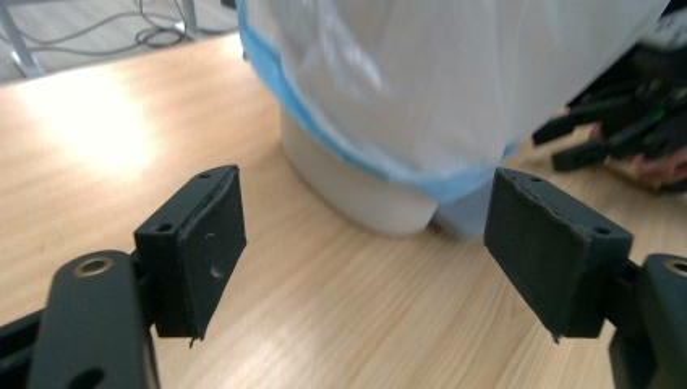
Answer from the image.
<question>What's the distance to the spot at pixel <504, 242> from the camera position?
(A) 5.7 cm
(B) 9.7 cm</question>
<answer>B</answer>
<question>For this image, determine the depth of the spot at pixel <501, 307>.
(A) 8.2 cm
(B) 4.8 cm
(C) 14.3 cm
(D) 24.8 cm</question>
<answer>D</answer>
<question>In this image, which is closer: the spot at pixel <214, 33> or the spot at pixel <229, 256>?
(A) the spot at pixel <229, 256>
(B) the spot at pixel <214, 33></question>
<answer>A</answer>
